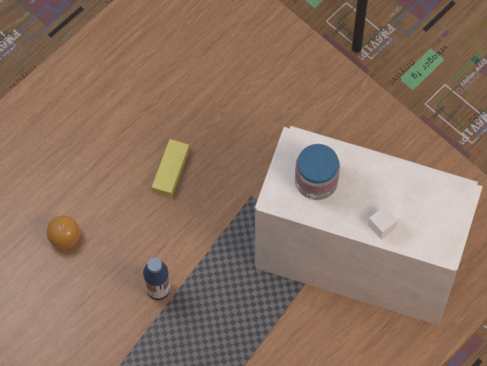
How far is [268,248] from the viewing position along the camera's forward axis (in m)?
3.535

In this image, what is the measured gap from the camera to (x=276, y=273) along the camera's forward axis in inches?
143.94

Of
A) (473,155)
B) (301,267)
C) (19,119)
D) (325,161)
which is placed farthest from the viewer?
(473,155)

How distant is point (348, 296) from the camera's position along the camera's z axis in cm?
363.8

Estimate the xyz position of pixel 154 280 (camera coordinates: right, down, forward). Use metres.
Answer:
(-0.190, 0.208, 3.538)

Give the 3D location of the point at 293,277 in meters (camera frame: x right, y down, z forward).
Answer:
(0.110, 0.208, 3.643)

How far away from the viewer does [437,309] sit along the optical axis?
3.529 meters

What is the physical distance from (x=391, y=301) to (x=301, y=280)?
0.682 feet

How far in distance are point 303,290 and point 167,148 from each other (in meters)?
0.453

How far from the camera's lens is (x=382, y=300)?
359.3cm

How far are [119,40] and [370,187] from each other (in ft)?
2.756

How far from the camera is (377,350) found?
11.796 feet

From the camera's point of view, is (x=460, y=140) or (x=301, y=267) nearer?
(x=301, y=267)

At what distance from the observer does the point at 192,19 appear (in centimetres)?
392.3

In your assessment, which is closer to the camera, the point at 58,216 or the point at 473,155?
the point at 58,216

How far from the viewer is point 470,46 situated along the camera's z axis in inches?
183.59

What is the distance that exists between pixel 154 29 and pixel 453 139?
1.044 metres
